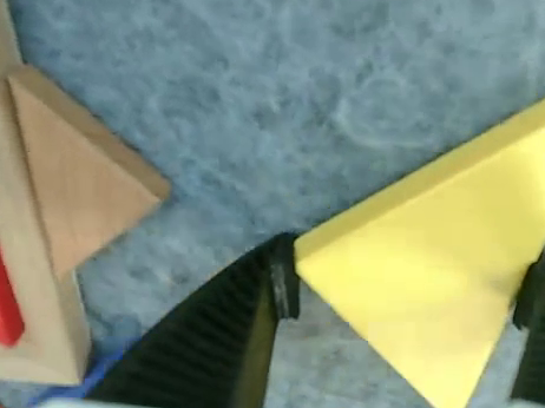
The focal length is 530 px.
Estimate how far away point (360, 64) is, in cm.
9.6
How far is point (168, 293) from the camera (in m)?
0.13
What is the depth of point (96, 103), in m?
0.10
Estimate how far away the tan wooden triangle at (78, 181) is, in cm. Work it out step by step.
True span ≈ 3.4 cm
Edges: (11, 88), (117, 235)
Span in the image = √((117 - 11)² + (235 - 88)²) = 181 px
Depth = focal length · true span / span in the image = 530 · 3.4 / 181 = 10.0 cm
